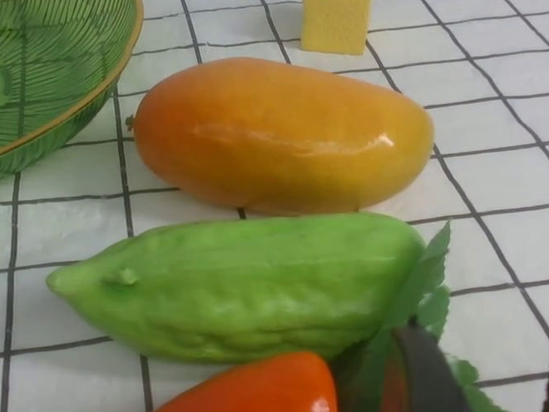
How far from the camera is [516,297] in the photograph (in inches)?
11.97

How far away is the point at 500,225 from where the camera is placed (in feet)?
1.095

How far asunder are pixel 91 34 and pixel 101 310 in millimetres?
224

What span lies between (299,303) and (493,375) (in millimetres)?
82

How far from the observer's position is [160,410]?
0.233m

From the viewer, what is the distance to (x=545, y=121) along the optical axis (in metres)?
0.391

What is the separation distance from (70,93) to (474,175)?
0.207 meters

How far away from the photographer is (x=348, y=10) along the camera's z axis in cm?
41.8

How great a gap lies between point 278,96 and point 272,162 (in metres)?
0.029

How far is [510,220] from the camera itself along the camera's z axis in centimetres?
33.6

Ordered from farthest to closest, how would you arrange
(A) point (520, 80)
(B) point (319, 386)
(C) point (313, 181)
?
(A) point (520, 80) → (C) point (313, 181) → (B) point (319, 386)

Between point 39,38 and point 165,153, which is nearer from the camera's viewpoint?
point 165,153

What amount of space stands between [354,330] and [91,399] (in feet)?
0.310

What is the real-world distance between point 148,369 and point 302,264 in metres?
0.072

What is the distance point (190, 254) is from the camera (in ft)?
0.806

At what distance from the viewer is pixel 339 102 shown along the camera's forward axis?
313 millimetres

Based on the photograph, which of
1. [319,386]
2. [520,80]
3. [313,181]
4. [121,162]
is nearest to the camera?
[319,386]

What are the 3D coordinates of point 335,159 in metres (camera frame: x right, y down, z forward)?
(0.024, -0.018, 0.302)

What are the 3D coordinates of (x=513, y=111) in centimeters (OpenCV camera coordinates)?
(12.1, -4.8, 39.8)

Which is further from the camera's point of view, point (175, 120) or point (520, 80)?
point (520, 80)

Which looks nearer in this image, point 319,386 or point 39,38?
point 319,386

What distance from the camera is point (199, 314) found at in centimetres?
24.1

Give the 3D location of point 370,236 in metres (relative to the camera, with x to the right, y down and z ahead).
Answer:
(0.031, 0.010, 0.252)
